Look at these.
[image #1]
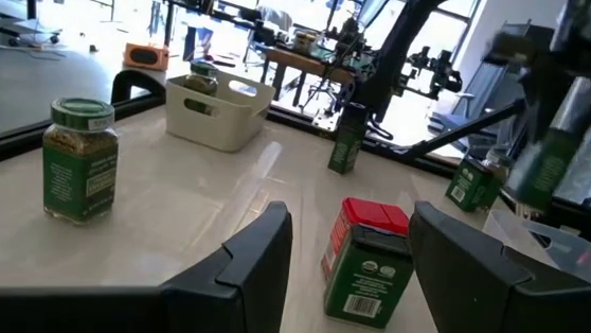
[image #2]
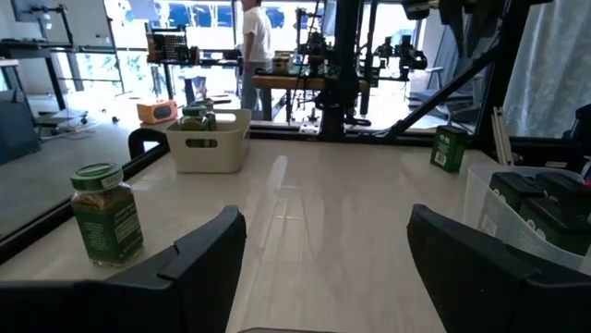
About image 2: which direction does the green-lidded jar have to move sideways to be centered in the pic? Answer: right
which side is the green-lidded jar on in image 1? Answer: left
